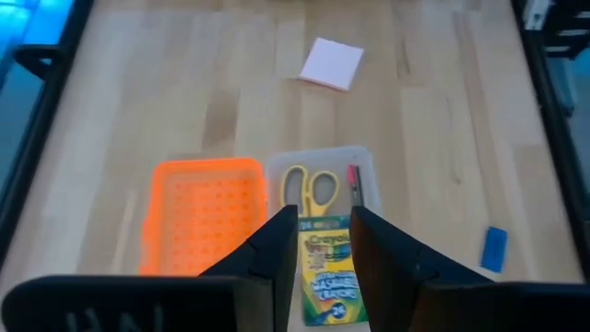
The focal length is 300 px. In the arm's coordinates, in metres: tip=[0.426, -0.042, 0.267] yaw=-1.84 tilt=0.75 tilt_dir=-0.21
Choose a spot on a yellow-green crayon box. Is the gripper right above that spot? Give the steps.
Yellow-green crayon box: at (329, 270)
Spot straight below the gripper: (320, 270)
Offset right in the image: about 0.009 m
Offset up in the image: about 0.000 m
Image right, in the arm's axes = (cos(yaw), sin(yaw)) = (cos(-1.84), sin(-1.84)) = (-0.266, -0.964)
Image up, in the arm's axes = (-sin(yaw), cos(yaw)) = (0.964, -0.266)
Move = offset right * image right + offset up * image up = 0.009 * (-0.266, -0.964) + 0.000 * (0.964, -0.266) = (-0.002, -0.009) m
New position = tip + move = (0.426, -0.042) + (-0.002, -0.009) = (0.424, -0.051) m
Length of the move = sqrt((-0.002)^2 + (-0.009)^2) = 0.009 m
Lined up (within 0.02 m)? 0.009 < 0.02, so yes
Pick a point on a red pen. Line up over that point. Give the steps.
Red pen: at (353, 185)
Spot straight below the gripper: (320, 270)
Offset right in the image: about 0.045 m
Offset up in the image: about 0.104 m
Image right, in the arm's axes = (cos(yaw), sin(yaw)) = (cos(-1.84), sin(-1.84)) = (-0.266, -0.964)
Image up, in the arm's axes = (-sin(yaw), cos(yaw)) = (0.964, -0.266)
Move = offset right * image right + offset up * image up = 0.045 * (-0.266, -0.964) + 0.104 * (0.964, -0.266) = (0.088, -0.071) m
New position = tip + move = (0.426, -0.042) + (0.088, -0.071) = (0.514, -0.113) m
Length of the move = sqrt(0.088^2 + (-0.071)^2) = 0.113 m
Lined up already (within 0.02 m)? 0.113 >= 0.02, so no
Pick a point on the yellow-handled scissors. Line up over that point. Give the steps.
Yellow-handled scissors: at (310, 192)
Spot straight below the gripper: (320, 270)
Offset right in the image: about -0.010 m
Offset up in the image: about 0.096 m
Image right, in the arm's axes = (cos(yaw), sin(yaw)) = (cos(-1.84), sin(-1.84)) = (-0.266, -0.964)
Image up, in the arm's axes = (-sin(yaw), cos(yaw)) = (0.964, -0.266)
Move = offset right * image right + offset up * image up = -0.010 * (-0.266, -0.964) + 0.096 * (0.964, -0.266) = (0.095, -0.016) m
New position = tip + move = (0.426, -0.042) + (0.095, -0.016) = (0.521, -0.058) m
Length of the move = sqrt(0.095^2 + (-0.016)^2) = 0.096 m
Lined up already (within 0.02 m)? 0.096 >= 0.02, so no
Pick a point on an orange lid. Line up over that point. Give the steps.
Orange lid: at (200, 212)
Spot straight below the gripper: (320, 270)
Offset right in the image: about -0.149 m
Offset up in the image: about 0.073 m
Image right, in the arm's axes = (cos(yaw), sin(yaw)) = (cos(-1.84), sin(-1.84)) = (-0.266, -0.964)
Image up, in the arm's axes = (-sin(yaw), cos(yaw)) = (0.964, -0.266)
Move = offset right * image right + offset up * image up = -0.149 * (-0.266, -0.964) + 0.073 * (0.964, -0.266) = (0.110, 0.124) m
New position = tip + move = (0.426, -0.042) + (0.110, 0.124) = (0.536, 0.082) m
Length of the move = sqrt(0.110^2 + 0.124^2) = 0.166 m
Lined up already (within 0.02 m)? 0.166 >= 0.02, so no
